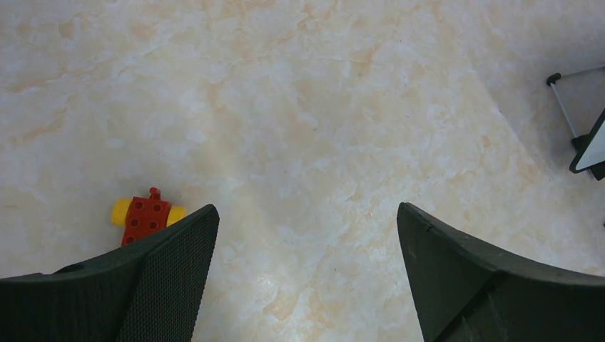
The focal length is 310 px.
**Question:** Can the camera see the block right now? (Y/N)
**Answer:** Y

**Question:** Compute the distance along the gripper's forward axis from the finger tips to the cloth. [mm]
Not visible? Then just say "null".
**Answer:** null

